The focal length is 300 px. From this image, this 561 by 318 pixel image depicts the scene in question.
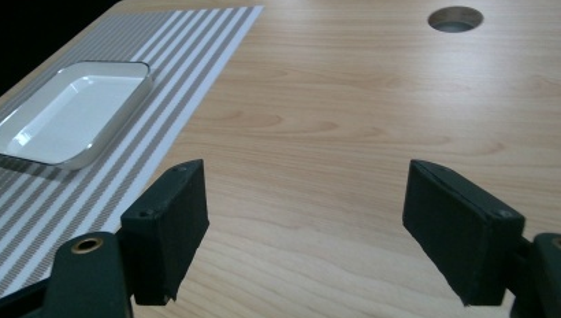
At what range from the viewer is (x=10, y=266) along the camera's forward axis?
0.231 m

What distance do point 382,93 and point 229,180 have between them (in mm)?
150

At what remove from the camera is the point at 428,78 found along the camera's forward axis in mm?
258

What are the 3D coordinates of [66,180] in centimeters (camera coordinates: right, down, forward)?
(-20.1, 2.0, 27.8)

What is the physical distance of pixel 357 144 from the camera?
23.1cm

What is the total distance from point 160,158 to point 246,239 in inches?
4.75

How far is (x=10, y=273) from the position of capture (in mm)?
227

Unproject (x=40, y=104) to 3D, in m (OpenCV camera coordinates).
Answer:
(-0.290, -0.065, 0.357)

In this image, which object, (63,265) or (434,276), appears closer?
(63,265)

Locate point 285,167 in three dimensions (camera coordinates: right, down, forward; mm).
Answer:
(4, 7, 233)

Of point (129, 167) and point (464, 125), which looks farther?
point (129, 167)

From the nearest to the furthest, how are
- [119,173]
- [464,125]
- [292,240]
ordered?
[292,240], [464,125], [119,173]

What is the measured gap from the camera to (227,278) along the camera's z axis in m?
0.189

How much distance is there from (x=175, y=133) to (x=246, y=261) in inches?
5.93

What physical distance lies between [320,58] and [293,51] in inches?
1.41

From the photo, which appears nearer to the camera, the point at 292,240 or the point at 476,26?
the point at 292,240

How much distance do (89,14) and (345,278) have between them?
0.692 meters

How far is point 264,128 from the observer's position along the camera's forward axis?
0.264 m

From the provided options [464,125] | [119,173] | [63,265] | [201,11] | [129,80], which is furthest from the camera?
[201,11]

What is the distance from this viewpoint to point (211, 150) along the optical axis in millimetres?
261

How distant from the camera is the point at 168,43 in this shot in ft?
1.311

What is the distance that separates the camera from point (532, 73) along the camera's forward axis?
0.236 m

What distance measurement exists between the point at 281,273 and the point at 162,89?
0.820 ft
